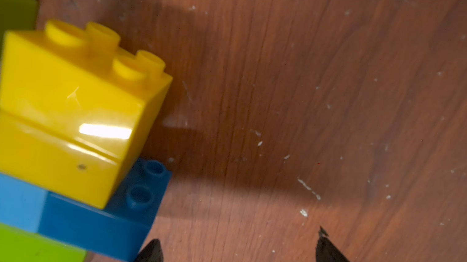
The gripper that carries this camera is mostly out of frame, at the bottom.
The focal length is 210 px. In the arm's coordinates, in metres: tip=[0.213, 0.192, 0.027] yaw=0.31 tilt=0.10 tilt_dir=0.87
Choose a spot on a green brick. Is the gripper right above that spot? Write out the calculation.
Green brick: at (13, 247)
Spot straight below the gripper: (243, 222)
Offset right in the image ≈ -0.081 m
Offset up in the image ≈ 0.024 m (measured parallel to the ground, though from here the point appears below the landing spot)
Image right, in the arm's axes = (cos(yaw), sin(yaw)) = (cos(0.31), sin(0.31)) = (0.952, 0.305)
Image up, in the arm's axes = (-sin(yaw), cos(yaw)) = (-0.305, 0.952)
Move = offset right × image right + offset up × image up = -0.081 × (0.952, 0.305) + 0.024 × (-0.305, 0.952) = (-0.084, -0.002) m
Target = tip + move = (0.213, 0.192) + (-0.084, -0.002) = (0.129, 0.190) m
Distance to move = √((-0.084)² + (-0.002)²) = 0.084 m
Lined up (within 0.02 m)? 0.084 ≥ 0.02, so no
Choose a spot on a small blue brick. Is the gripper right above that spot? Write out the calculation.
Small blue brick: at (105, 225)
Spot straight below the gripper: (243, 222)
Offset right in the image ≈ -0.046 m
Offset up in the image ≈ 0.034 m
Image right, in the arm's axes = (cos(yaw), sin(yaw)) = (cos(0.31), sin(0.31)) = (0.952, 0.305)
Image up, in the arm's axes = (-sin(yaw), cos(yaw)) = (-0.305, 0.952)
Move = offset right × image right + offset up × image up = -0.046 × (0.952, 0.305) + 0.034 × (-0.305, 0.952) = (-0.054, 0.018) m
Target = tip + move = (0.213, 0.192) + (-0.054, 0.018) = (0.159, 0.210) m
Distance to move = √((-0.054)² + 0.018²) = 0.057 m
Lined up (within 0.02 m)? 0.057 ≥ 0.02, so no
